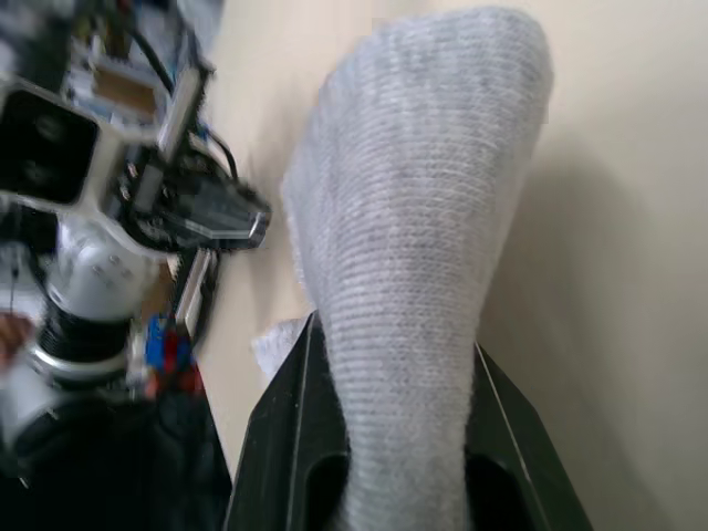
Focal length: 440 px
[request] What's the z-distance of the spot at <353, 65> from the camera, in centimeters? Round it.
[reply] 7 centimeters
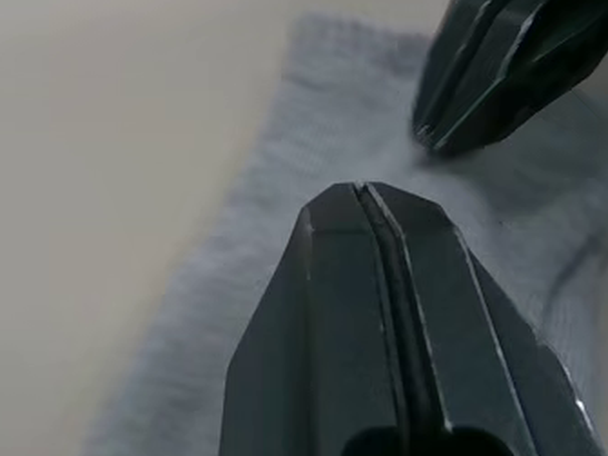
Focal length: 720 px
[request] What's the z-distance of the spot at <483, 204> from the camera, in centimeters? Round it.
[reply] 15 centimeters
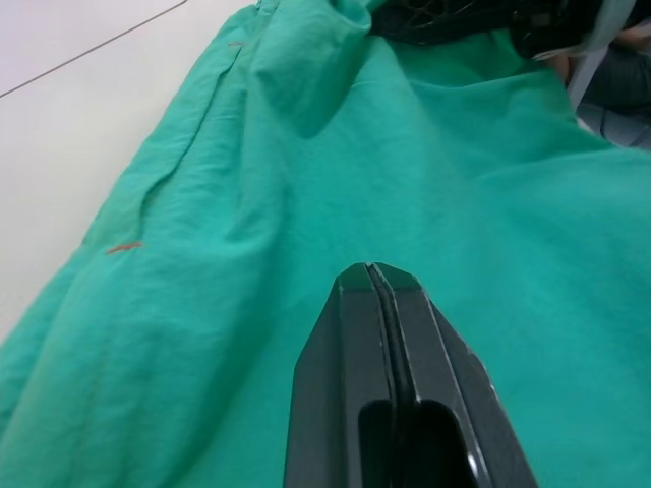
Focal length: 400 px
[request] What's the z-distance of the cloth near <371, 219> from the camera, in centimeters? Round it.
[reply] 12 centimeters
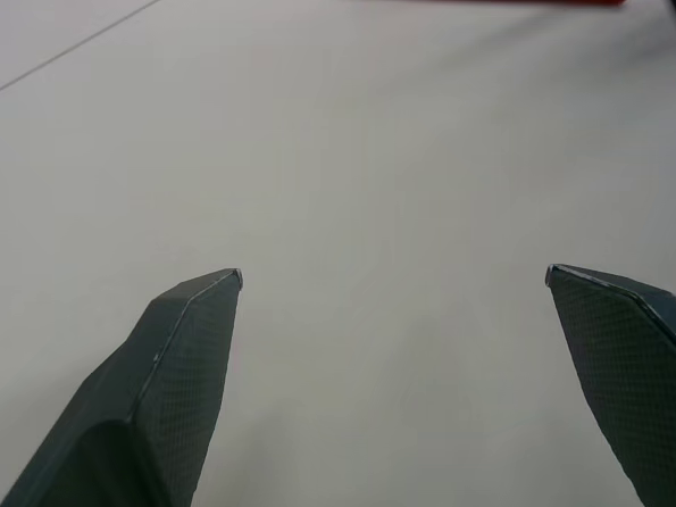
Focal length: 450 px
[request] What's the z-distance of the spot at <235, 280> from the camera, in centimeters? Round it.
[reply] 10 centimeters
